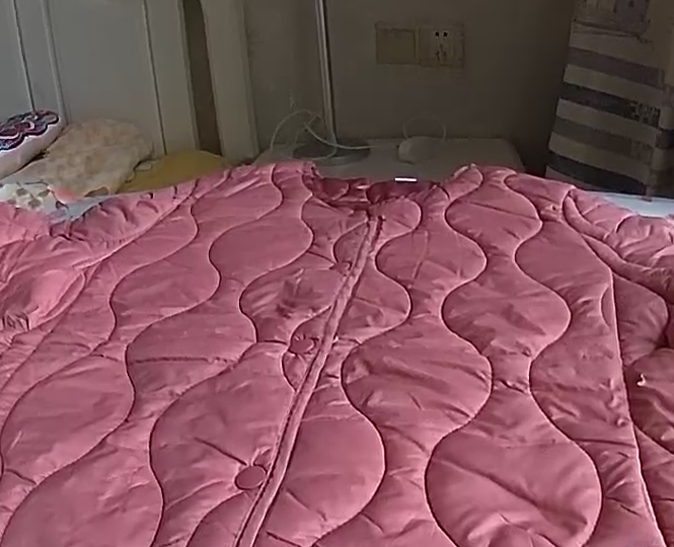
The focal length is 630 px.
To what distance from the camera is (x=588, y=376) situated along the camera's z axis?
0.310 metres

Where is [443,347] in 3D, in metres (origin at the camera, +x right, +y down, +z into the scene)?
(0.059, 0.041, 0.343)

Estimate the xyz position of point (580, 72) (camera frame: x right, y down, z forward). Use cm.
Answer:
(39.4, -34.6, 94.5)

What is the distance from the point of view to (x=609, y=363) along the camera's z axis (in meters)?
0.317

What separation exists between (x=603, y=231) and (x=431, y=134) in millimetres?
879

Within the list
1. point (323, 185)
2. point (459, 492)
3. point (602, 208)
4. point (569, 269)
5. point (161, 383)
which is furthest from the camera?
point (323, 185)

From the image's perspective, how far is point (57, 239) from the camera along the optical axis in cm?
50.5

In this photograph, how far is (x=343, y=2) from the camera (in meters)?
1.205

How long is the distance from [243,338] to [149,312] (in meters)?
0.083

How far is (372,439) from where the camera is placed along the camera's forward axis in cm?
28.3

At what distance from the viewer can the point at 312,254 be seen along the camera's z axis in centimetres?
46.8

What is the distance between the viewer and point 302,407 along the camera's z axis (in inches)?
12.03

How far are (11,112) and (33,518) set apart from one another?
1.382m

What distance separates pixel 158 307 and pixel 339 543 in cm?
23.6

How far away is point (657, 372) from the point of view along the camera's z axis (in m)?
0.300

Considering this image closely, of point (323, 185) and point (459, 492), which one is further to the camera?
point (323, 185)

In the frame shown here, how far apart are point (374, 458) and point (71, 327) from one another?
236 mm

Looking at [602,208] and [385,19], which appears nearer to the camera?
[602,208]

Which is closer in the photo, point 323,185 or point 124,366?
point 124,366

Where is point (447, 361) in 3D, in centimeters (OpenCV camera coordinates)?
(6.0, 4.6, 33.1)

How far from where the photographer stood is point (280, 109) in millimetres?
1320

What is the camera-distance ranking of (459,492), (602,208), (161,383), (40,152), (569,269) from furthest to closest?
(40,152)
(602,208)
(569,269)
(161,383)
(459,492)

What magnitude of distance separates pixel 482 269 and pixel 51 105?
1252 millimetres
